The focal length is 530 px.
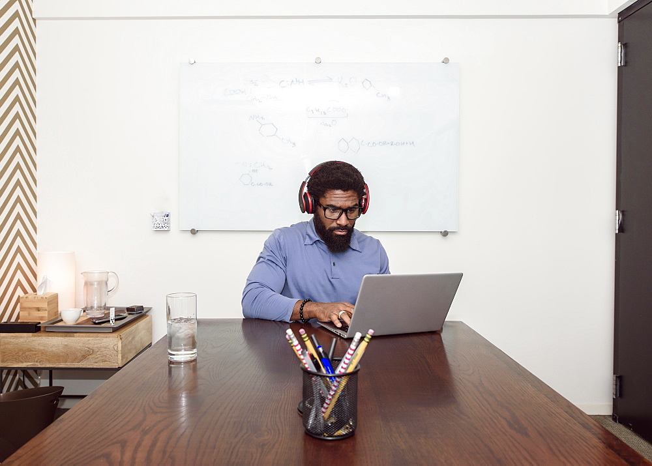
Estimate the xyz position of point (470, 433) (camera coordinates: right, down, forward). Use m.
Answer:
(0.26, 0.35, 0.94)

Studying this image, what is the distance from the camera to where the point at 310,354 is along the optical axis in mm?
1043

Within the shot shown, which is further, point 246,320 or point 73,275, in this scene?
point 73,275

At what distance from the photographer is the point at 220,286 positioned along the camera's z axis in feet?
10.4

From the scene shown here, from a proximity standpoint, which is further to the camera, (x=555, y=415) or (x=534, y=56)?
(x=534, y=56)

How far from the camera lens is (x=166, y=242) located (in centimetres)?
316

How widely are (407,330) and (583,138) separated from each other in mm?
2071

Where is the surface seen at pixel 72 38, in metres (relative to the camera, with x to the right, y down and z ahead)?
(-1.48, -1.14, 3.11)

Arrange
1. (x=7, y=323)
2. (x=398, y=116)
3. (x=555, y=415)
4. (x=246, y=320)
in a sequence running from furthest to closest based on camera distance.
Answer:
(x=398, y=116) > (x=7, y=323) > (x=246, y=320) > (x=555, y=415)

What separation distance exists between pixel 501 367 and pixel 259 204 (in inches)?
80.0

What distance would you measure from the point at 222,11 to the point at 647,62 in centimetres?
234

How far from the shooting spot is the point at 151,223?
315 cm

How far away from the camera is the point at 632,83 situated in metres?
2.94

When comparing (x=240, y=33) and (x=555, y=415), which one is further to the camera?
(x=240, y=33)

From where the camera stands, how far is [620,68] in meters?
3.06

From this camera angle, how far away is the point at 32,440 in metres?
0.92

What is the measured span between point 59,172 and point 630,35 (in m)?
3.36

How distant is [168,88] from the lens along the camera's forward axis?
3.13 m

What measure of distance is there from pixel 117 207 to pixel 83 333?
828 millimetres

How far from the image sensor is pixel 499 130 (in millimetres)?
3141

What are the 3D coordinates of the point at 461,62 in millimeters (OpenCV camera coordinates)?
(800, -1010, 3137)

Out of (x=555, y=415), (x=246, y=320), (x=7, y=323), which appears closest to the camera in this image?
(x=555, y=415)

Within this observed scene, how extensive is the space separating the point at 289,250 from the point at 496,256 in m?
1.47
